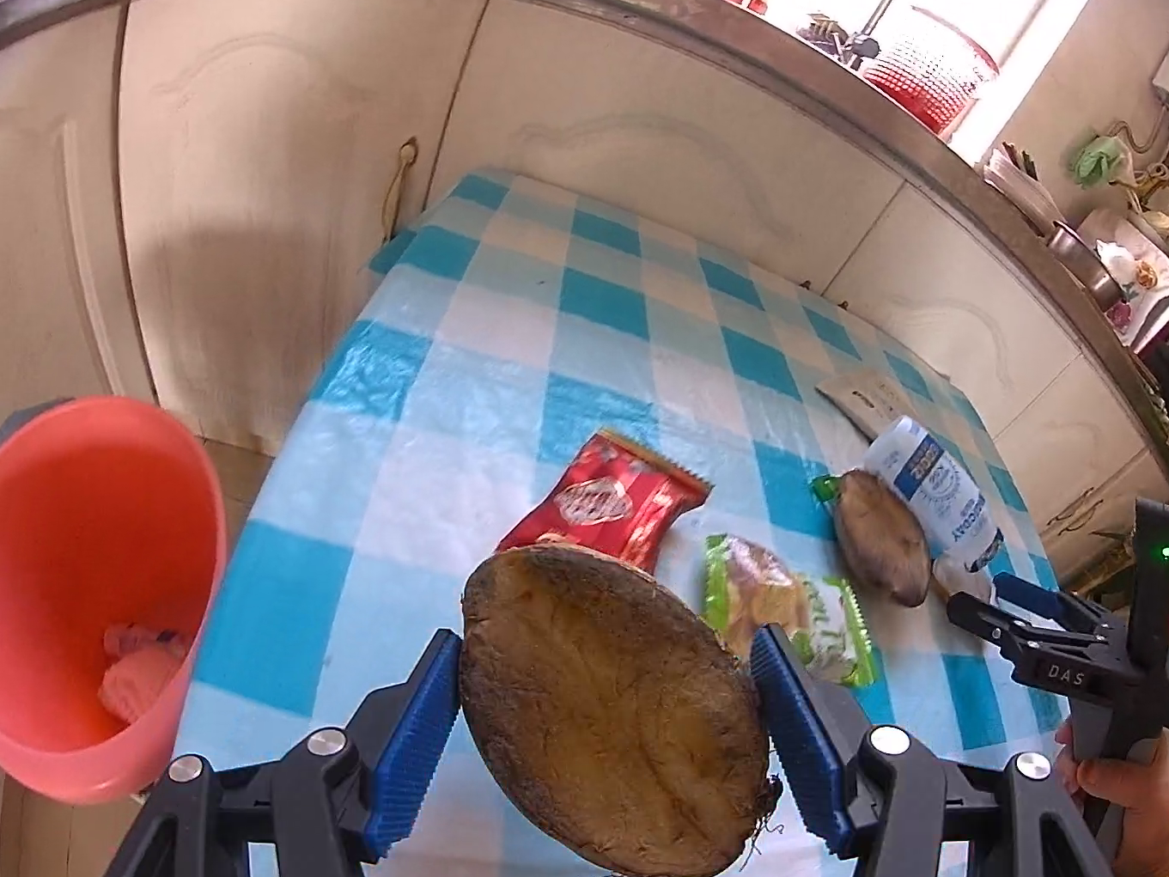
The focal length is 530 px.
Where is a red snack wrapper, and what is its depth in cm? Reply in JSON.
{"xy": [618, 493], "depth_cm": 19.0}
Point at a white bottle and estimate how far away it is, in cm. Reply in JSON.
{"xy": [905, 454], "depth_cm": 24.8}
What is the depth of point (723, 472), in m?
0.250
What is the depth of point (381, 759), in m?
0.070
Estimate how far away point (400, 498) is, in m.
0.172
